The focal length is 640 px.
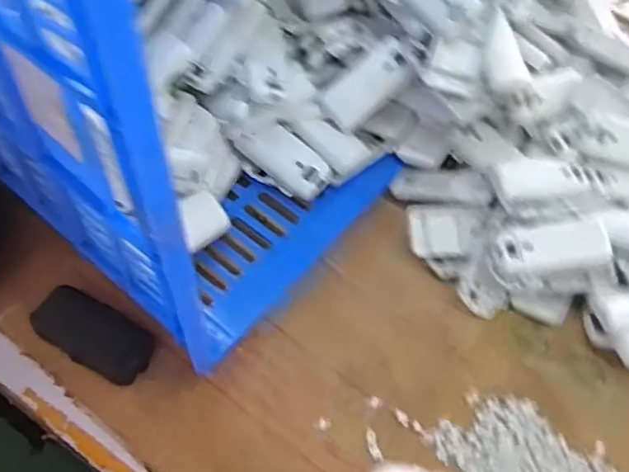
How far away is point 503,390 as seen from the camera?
22.02 inches

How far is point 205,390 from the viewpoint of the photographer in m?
0.549

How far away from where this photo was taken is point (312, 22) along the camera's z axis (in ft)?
1.983

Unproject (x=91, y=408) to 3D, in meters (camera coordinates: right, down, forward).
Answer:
(-0.191, 0.148, 0.537)

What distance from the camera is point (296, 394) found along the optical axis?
538 mm

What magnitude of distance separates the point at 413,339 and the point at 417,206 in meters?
0.125

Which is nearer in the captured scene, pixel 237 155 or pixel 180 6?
pixel 180 6

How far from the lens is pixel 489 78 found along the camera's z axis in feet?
1.857

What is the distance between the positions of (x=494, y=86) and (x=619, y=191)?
163 mm

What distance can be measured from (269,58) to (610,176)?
0.347 metres

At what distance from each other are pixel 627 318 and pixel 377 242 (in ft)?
0.724

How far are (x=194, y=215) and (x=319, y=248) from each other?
0.122 metres

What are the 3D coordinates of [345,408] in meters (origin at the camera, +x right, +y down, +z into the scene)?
(0.025, 0.145, 0.537)

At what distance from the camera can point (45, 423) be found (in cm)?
52.3

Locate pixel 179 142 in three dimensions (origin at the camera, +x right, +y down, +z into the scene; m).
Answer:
(-0.118, -0.082, 0.553)

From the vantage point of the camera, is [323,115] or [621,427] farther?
[323,115]

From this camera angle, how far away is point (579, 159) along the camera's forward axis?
2.058 ft

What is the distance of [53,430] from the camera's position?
521 mm

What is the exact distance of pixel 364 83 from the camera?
60.0cm

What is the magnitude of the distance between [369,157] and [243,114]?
13.0 cm

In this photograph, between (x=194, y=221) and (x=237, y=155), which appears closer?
(x=194, y=221)
